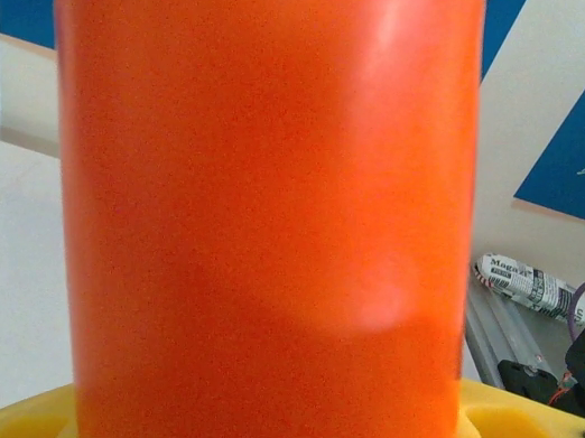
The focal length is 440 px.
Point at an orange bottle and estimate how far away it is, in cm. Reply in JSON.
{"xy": [268, 110], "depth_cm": 4.5}
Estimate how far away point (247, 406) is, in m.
0.049
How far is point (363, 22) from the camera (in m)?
0.044
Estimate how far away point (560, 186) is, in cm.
60.4
